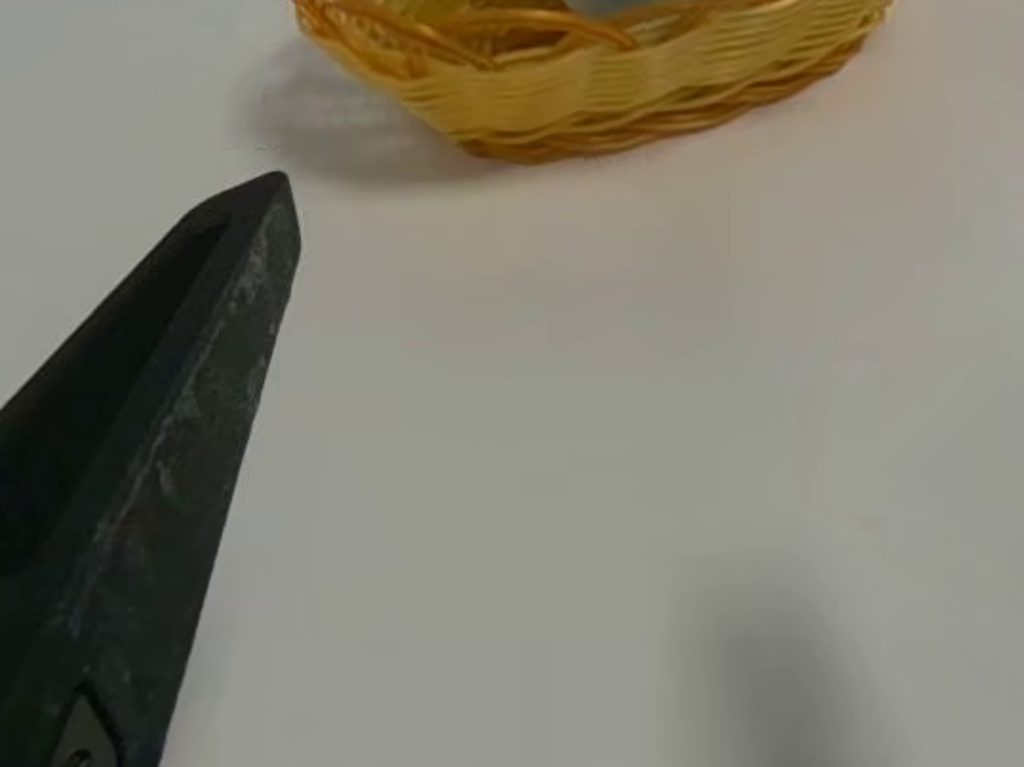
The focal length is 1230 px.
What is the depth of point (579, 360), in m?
0.263
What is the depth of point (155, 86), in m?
0.374
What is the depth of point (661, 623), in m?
0.213
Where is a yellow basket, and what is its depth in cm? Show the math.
Position in the image: (539, 80)
Opposite edges: (294, 0), (872, 29)
Apparent size = √((872 − 294)² + (29 − 0)²) = 579 px
True size ≈ 14.5 cm
Depth = focal length × true size ÷ apparent size = 1230 × 14.5 ÷ 579 = 30.8 cm
